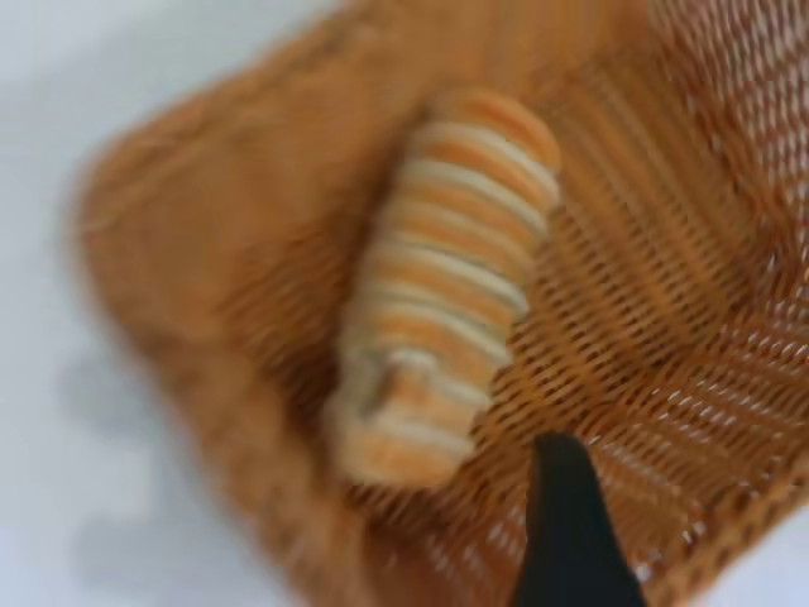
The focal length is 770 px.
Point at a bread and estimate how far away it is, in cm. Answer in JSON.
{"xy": [436, 304], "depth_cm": 26.2}
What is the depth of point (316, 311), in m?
0.311
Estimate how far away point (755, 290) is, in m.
0.358
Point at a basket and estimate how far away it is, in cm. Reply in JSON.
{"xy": [661, 342], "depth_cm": 34.3}
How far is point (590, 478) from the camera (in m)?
0.111
